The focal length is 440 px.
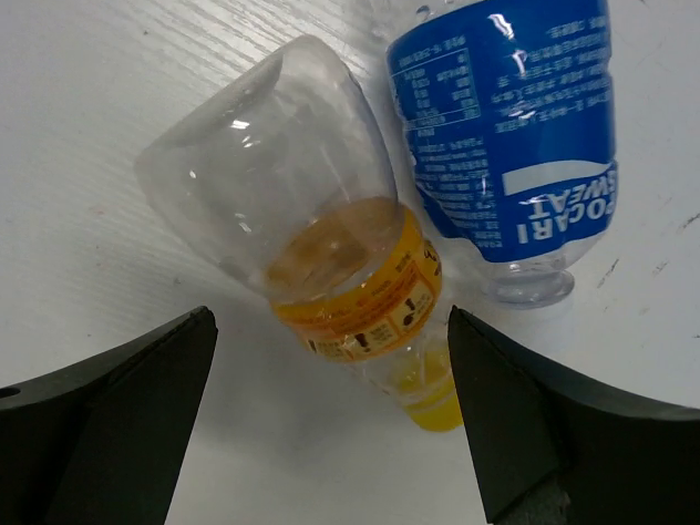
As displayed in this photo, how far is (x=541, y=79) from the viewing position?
108 mm

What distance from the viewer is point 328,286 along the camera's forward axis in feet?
0.457

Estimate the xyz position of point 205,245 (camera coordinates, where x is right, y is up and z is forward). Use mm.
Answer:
(-57, 7, 171)

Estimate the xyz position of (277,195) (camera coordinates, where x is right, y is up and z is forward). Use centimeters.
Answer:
(-2.6, 2.4, 15.8)

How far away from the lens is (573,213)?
121mm

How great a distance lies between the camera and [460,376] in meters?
0.134

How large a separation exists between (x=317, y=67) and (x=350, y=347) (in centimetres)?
9.7

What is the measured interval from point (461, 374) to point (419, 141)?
7.2 cm

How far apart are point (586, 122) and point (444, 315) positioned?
0.323 feet

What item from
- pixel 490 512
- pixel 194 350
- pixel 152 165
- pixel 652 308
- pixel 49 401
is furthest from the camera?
pixel 652 308

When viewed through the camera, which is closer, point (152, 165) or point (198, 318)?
point (198, 318)

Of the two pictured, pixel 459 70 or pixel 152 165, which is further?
pixel 152 165

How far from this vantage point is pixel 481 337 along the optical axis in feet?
0.377

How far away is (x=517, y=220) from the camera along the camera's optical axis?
4.79 inches

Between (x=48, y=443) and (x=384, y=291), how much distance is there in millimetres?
92

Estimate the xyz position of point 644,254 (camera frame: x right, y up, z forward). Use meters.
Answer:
(0.131, 0.004, 0.191)

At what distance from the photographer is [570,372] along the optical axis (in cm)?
9.1

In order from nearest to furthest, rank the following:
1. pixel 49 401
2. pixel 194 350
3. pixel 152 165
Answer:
1. pixel 49 401
2. pixel 194 350
3. pixel 152 165

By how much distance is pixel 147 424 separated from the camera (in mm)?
99

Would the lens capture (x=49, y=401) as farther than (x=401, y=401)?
No

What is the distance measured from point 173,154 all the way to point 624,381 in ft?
0.745

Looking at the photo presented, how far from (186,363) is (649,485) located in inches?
4.30

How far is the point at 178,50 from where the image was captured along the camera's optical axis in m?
0.152
